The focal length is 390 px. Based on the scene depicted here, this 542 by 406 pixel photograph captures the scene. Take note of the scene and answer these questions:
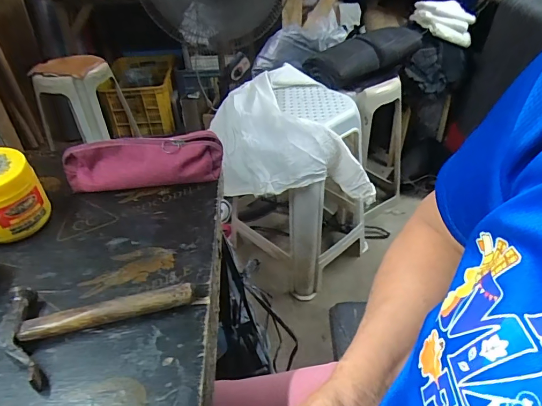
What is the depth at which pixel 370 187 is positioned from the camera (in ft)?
3.641

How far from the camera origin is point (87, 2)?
1935mm

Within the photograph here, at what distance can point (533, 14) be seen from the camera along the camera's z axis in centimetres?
116.8

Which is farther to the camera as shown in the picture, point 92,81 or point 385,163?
point 385,163

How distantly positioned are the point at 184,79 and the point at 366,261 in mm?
1459

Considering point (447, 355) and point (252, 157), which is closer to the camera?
point (447, 355)

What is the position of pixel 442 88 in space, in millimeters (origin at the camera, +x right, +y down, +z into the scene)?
(657, -440, 1497)

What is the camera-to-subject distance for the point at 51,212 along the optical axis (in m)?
0.543

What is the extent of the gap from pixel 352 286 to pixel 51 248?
1.031 m

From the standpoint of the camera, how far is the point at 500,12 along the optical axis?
1291mm

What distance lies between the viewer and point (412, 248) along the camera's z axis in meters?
0.367

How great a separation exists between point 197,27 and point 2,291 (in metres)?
1.098

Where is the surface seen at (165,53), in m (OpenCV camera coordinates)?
(-0.643, -0.914, 2.373)

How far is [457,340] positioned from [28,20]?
281.7cm

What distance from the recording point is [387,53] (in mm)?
1248

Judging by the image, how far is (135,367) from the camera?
0.366m

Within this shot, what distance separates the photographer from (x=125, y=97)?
6.794ft

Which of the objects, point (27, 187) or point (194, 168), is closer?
point (27, 187)

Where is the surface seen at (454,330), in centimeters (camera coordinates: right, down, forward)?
(10.2, 7.1, 21.8)

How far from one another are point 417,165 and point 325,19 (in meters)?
0.726

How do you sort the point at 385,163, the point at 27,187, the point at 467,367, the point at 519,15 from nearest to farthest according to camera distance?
the point at 467,367 → the point at 27,187 → the point at 519,15 → the point at 385,163

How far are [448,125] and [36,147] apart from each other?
218.6cm

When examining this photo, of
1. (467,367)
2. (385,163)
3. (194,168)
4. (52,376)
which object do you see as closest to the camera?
(467,367)
